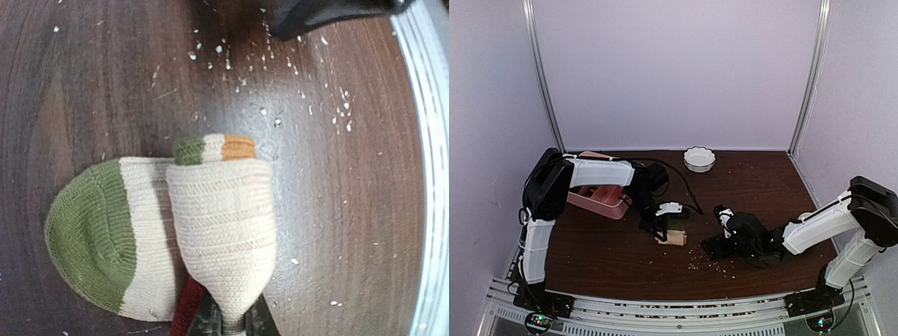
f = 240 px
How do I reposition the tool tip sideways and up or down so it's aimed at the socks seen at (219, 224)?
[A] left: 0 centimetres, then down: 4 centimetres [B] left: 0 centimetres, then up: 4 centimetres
[B]

